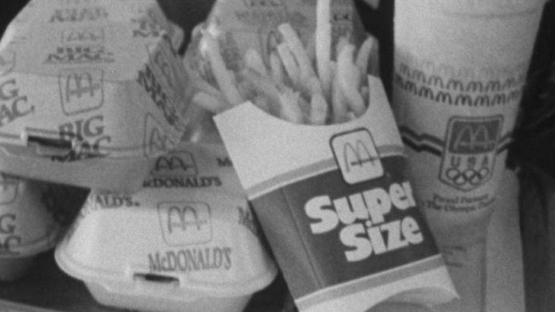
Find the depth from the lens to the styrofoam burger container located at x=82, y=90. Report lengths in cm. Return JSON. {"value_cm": 78.7}
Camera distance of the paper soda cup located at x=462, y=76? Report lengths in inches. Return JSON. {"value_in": 32.4}
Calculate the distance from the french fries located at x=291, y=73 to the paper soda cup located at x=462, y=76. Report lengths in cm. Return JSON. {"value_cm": 10.7}
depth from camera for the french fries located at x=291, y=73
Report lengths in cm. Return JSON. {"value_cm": 83.4}
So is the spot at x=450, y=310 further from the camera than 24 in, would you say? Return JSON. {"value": true}
